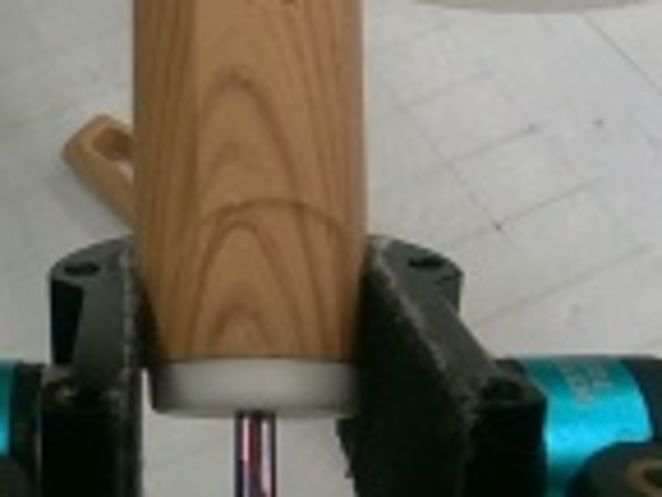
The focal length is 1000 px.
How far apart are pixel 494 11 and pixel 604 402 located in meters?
0.200

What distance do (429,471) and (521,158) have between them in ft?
0.545

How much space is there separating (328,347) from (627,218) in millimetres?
148

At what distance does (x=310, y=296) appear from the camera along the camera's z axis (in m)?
0.099

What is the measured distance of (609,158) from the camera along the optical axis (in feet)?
0.795

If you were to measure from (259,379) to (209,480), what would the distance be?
10.0cm

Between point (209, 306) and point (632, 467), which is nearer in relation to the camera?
point (632, 467)

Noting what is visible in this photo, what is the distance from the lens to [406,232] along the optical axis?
0.228 m

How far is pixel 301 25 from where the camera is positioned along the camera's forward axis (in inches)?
3.87

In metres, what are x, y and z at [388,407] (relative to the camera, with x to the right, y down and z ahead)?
(0.005, 0.015, 0.094)

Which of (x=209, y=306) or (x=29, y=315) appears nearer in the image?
(x=209, y=306)

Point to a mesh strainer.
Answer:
(241,29)

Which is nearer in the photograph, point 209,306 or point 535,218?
point 209,306

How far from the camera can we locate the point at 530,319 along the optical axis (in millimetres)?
217

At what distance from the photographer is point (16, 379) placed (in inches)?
3.01

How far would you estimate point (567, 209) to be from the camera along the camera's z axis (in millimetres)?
234

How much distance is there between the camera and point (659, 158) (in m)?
0.243

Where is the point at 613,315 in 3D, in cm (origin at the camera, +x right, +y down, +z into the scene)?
(5.6, 1.4, 21.8)
